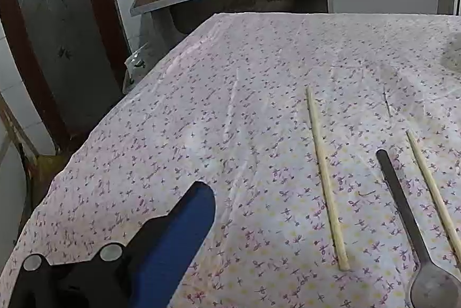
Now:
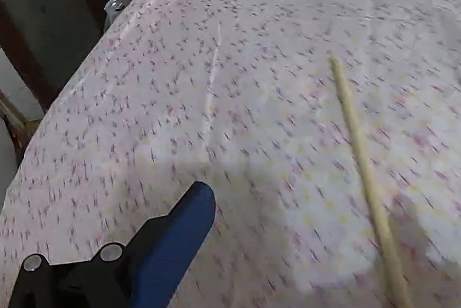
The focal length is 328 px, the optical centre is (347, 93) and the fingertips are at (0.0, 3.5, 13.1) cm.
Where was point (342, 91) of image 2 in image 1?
[310, 105]
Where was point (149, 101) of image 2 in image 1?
[190, 108]
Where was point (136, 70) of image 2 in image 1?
[179, 91]
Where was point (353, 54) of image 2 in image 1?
[320, 86]
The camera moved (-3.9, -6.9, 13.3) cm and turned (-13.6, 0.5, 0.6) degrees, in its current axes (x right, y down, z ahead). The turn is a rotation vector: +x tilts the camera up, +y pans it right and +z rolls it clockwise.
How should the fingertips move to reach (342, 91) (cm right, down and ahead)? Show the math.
Match in image 1: (310, 105)
Lens distortion: small
Corrected for the turn = (310, 105) rotated by (13.6, -0.5, -0.6) degrees = (306, 27)
Disparity in y = 27 - 91 = -64 px
Pixels from centre = 27 - 93 = -66 px
Depth = (focal length × move down - pixels from centre × move ahead) / disparity = (328 × (-6.9) - (-66) × 13.3) / (-64) = (-2263.2 - (-877.8)) / (-64) = -1385.4 / (-64) = 21.6 cm
Right of the camera = (x - centre x) × depth / focal length = (342 - 347) × 21.6 / 328 = -0.3 cm
Down from the camera = (y - centre y) × depth / focal length = (91 - 93) × 21.6 / 328 = -0.1 cm
Offset = (right, down, depth) - fingertips = (-0.3, -0.1, 21.6) - (0.0, 3.5, 13.1) = (-0.3, -3.6, 8.5) cm
Between the fingers? no
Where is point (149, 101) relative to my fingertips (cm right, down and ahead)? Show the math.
Match in image 1: (190, 108)
Lens distortion: noticeable, but triangulation still works here
Corrected for the turn = (190, 108) rotated by (13.6, -0.5, -0.6) degrees = (184, 31)
Disparity in y = 31 - 101 = -70 px
Pixels from centre = 31 - 93 = -62 px
Depth = (focal length × move down - pixels from centre × move ahead) / disparity = (328 × (-6.9) - (-62) × 13.3) / (-70) = (-2263.2 - (-824.6)) / (-70) = -1438.6 / (-70) = 20.6 cm
Right of the camera ≈ -14.3 cm
Down from the camera ≈ 0.6 cm
Offset = (right, down, depth) - fingertips = (-14.3, 0.6, 20.6) - (0.0, 3.5, 13.1) = (-14.3, -2.9, 7.5) cm
Between the fingers? no
